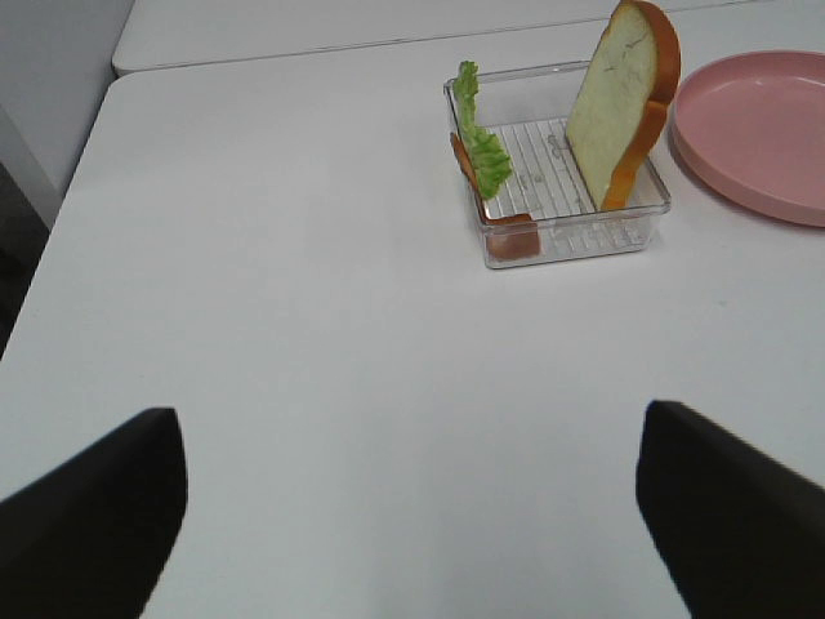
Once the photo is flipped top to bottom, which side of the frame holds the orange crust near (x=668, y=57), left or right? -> right
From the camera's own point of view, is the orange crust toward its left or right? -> right
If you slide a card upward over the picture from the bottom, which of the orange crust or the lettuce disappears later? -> the orange crust
